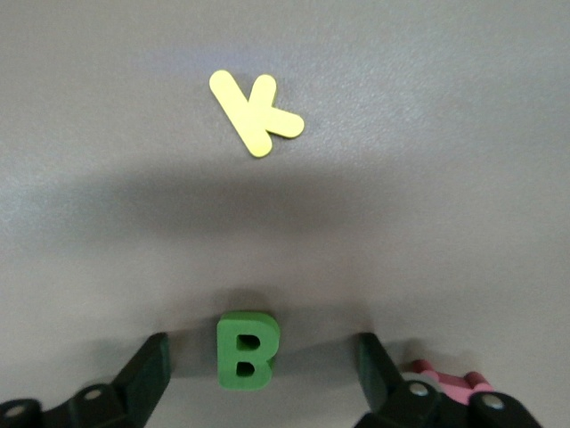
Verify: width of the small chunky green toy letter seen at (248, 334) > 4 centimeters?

no

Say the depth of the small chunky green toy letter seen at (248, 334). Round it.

~14 centimeters

